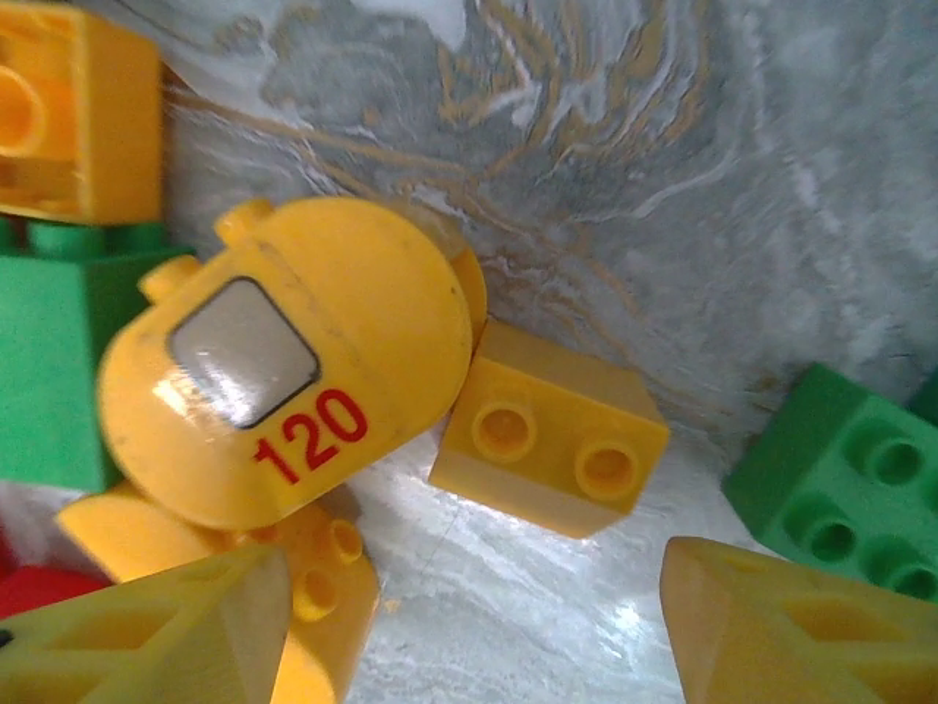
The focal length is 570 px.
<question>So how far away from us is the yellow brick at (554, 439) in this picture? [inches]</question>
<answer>approximately 3.4 in</answer>
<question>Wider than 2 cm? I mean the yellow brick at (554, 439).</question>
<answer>yes</answer>
